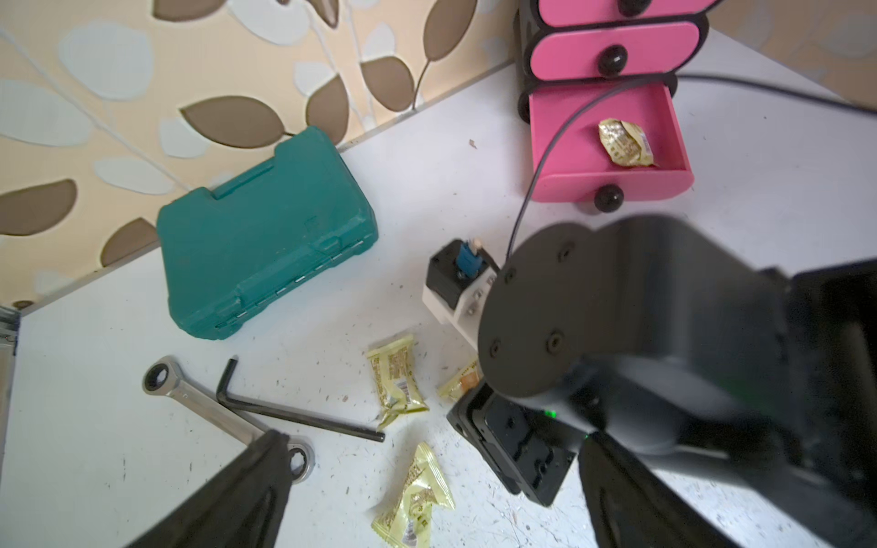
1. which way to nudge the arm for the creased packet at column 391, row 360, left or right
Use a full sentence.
With the gripper as reference, the creased packet at column 391, row 360 sits to the left.
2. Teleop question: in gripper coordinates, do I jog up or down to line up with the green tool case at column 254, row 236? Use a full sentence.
For pointing at the green tool case at column 254, row 236, the required vertical shift in the gripper's own frame is down.
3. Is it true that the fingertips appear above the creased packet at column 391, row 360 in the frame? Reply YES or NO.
NO.
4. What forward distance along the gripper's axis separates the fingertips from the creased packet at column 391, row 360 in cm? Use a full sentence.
Looking down the gripper's axis, the fingertips are behind the creased packet at column 391, row 360 by 18.1 cm.
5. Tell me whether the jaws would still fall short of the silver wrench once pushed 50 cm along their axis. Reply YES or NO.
NO
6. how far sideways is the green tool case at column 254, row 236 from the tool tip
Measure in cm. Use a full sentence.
The left/right gap between the gripper fingers and the green tool case measures 21.4 cm left.
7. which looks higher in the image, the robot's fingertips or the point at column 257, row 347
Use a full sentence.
The point at column 257, row 347 is higher in the image.
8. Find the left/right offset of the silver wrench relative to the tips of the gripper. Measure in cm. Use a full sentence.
The lateral offset of the silver wrench from the gripper fingertips is 30.5 cm left.
